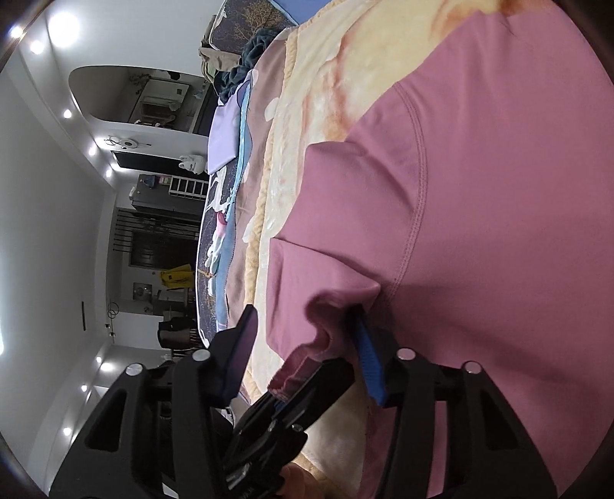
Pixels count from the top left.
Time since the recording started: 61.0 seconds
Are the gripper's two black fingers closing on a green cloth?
No, the cloth is pink.
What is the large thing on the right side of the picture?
A pink garment.
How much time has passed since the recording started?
61.0 seconds have passed since the recording started.
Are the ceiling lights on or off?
They are on.
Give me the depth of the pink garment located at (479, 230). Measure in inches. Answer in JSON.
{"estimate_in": 3.7}
